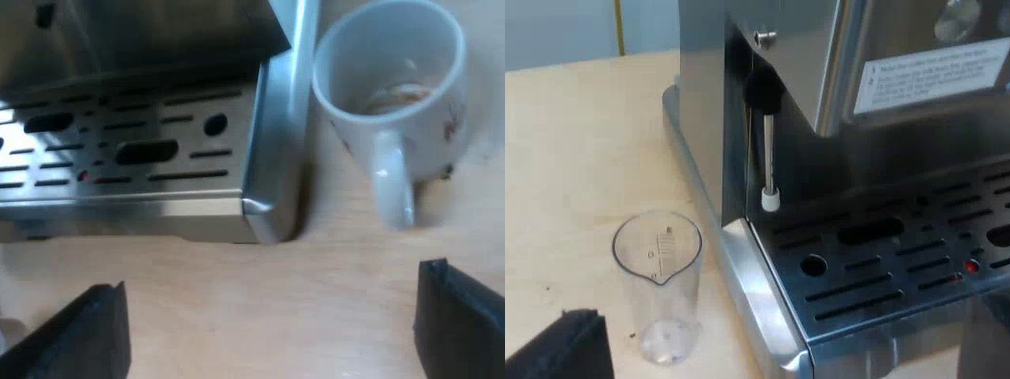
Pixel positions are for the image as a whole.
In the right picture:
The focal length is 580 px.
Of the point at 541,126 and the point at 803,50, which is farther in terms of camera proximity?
the point at 541,126

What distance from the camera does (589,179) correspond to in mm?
536

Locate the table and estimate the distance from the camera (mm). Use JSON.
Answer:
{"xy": [541, 162], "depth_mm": 547}

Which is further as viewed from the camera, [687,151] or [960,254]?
[687,151]

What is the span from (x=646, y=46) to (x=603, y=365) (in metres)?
0.964

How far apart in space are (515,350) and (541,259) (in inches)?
3.20

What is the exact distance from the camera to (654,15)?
990 millimetres

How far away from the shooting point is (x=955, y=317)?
15.41 inches

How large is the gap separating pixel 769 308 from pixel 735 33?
0.575 ft

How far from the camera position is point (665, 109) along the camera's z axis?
21.17 inches

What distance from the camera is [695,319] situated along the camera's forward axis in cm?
40.2

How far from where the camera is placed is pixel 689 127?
1.564 ft

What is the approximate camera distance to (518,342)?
1.368 ft

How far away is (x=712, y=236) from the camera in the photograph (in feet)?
1.501

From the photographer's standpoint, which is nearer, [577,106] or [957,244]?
[957,244]

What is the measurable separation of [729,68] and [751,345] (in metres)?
0.189

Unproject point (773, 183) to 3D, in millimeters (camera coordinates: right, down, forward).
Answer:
(11, -4, 399)

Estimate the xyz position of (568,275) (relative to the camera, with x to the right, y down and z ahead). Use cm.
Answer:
(-14.7, 6.8, 46.0)
